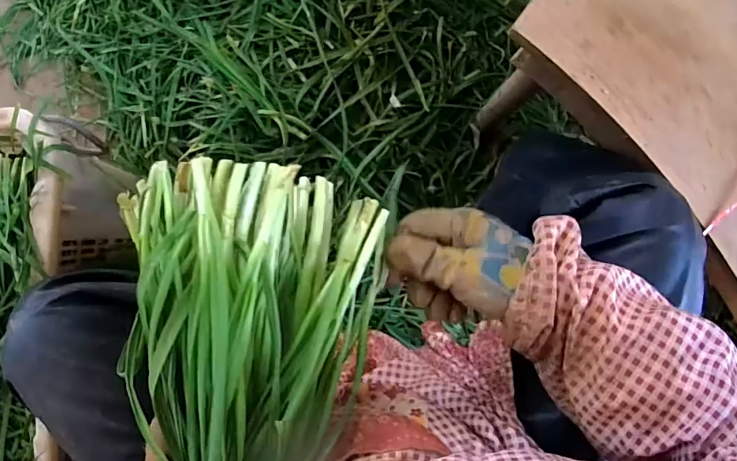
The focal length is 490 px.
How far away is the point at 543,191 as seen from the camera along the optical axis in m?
0.484

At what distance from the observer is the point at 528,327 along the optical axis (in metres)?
0.284

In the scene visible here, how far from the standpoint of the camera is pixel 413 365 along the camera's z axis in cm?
45.3

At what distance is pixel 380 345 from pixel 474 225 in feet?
1.028

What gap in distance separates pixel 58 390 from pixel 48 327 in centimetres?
5.2

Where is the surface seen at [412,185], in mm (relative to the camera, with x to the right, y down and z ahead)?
(66, -67, 711)

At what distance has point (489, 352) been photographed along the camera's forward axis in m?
0.409

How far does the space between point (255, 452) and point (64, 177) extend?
0.337 metres

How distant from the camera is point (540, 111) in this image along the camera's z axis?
0.777 meters

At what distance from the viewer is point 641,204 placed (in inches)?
13.77

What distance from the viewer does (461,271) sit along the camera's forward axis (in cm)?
29.9

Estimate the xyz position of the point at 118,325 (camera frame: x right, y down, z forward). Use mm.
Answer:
(-190, 70, 329)

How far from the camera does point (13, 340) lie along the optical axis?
29.9 centimetres

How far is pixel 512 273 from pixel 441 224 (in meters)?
0.059

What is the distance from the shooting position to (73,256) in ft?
1.633

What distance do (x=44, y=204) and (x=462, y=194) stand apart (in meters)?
0.594

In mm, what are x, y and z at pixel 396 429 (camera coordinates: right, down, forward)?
(23, 132, 307)
